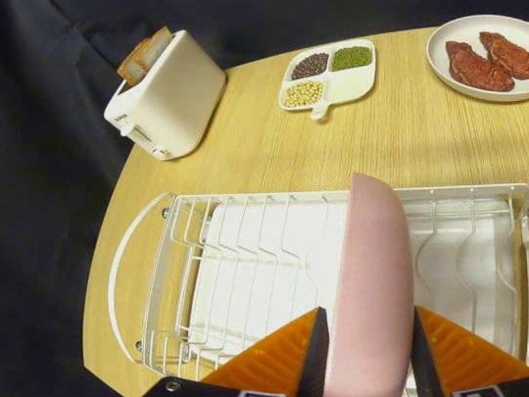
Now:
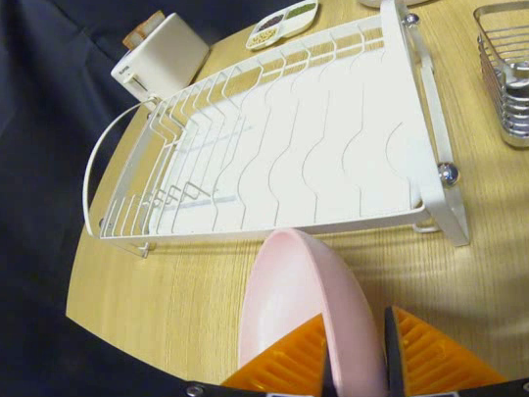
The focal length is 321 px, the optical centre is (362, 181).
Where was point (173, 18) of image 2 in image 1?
[183, 38]
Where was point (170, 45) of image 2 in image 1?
[179, 83]
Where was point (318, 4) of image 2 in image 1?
[375, 52]
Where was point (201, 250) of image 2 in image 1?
hidden
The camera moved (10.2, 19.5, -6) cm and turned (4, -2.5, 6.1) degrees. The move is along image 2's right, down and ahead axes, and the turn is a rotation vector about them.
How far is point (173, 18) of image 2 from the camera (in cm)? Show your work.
Match in image 1: (183, 38)
Lens distortion: too large to triangulate
Depth by eye: about 50.9 cm
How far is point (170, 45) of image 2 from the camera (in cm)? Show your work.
Match in image 1: (179, 83)
Lens distortion: too large to triangulate
Depth by eye: about 50.3 cm
